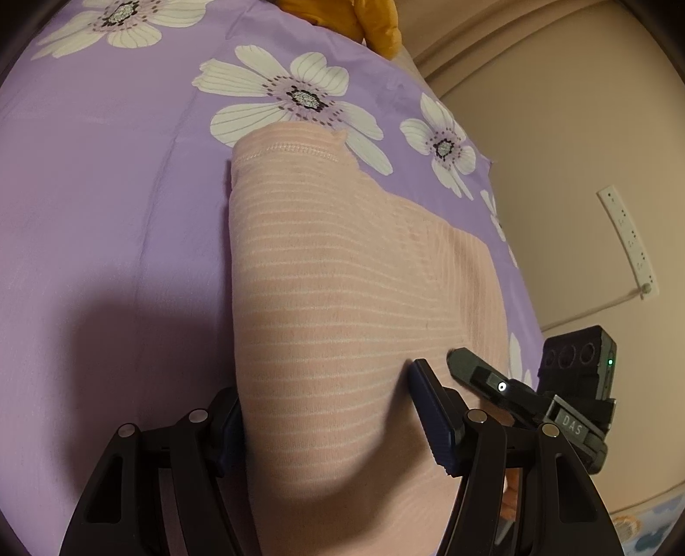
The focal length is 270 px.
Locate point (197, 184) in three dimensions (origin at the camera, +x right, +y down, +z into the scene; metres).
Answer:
(-0.074, -0.049, 0.119)

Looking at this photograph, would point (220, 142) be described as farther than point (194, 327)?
Yes

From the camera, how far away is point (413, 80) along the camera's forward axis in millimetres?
369

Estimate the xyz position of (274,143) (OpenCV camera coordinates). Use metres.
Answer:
(-0.032, -0.065, 0.115)

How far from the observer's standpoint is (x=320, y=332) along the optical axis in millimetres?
86

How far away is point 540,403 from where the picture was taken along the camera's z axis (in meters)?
0.107

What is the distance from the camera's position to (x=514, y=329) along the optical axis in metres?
0.350

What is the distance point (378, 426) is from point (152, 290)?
10.4cm

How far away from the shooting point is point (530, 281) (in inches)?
32.16

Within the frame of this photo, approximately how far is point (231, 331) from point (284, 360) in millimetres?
37

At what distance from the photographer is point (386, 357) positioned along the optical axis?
0.105 metres

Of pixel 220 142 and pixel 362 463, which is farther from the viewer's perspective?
pixel 220 142

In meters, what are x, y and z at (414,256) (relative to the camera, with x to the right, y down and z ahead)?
(0.046, -0.014, 0.168)

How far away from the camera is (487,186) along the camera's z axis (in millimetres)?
604

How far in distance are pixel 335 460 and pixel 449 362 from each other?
97 millimetres

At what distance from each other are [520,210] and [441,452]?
42.80 inches

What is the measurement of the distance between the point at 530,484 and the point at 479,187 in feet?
2.156

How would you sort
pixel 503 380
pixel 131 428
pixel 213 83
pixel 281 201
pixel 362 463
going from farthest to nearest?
pixel 213 83
pixel 503 380
pixel 281 201
pixel 362 463
pixel 131 428

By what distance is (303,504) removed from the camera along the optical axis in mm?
64

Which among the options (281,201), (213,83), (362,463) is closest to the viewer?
(362,463)

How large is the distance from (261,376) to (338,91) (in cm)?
36.9

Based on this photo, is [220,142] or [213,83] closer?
[220,142]

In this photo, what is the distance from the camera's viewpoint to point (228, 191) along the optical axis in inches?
5.11
